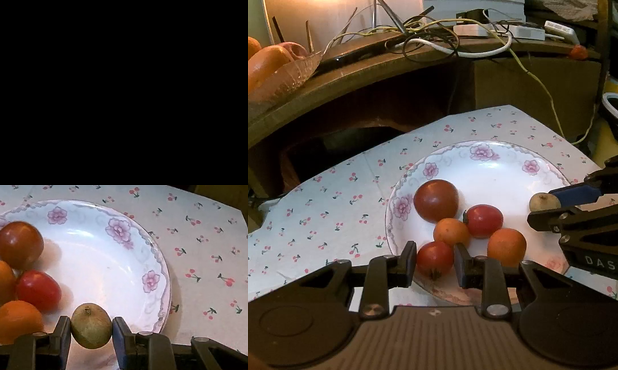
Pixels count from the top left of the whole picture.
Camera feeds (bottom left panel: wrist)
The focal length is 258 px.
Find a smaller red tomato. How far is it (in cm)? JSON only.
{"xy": [38, 289], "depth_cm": 18.3}
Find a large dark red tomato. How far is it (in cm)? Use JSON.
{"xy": [19, 245], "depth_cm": 19.9}
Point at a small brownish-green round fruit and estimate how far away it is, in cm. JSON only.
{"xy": [90, 326], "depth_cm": 13.2}
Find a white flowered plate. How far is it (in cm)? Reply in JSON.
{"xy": [101, 253], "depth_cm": 23.4}
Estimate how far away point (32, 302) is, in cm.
18.3
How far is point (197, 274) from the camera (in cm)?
23.0
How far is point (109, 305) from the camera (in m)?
0.200
